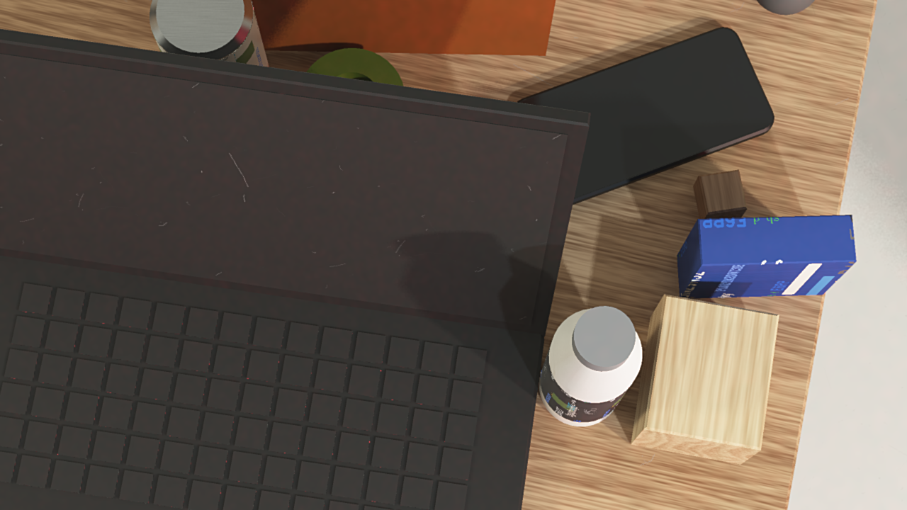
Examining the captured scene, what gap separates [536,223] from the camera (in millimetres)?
842

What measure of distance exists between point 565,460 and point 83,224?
0.968ft

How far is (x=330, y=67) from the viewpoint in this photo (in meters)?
0.967

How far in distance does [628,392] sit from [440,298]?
0.121m

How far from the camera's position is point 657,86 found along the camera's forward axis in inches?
38.51

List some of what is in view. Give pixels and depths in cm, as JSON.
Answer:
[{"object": "block", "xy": [720, 195], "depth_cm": 94.6}, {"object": "box", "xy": [765, 256], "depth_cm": 87.9}]

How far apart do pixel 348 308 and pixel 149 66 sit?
0.218 m

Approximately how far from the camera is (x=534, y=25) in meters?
0.945

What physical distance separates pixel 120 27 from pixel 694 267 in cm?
36.9

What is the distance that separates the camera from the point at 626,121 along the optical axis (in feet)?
3.190

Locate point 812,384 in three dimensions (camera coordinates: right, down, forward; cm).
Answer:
(36.9, 13.3, 171.6)

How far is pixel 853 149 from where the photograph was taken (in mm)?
1779

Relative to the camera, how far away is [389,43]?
97.5 centimetres

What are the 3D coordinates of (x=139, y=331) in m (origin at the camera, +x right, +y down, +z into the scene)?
(-0.175, 0.043, 0.934)

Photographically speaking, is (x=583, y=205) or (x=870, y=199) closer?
(x=583, y=205)

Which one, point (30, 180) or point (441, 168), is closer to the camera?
point (441, 168)

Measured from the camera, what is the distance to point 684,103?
97.6 centimetres

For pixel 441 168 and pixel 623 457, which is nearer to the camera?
pixel 441 168
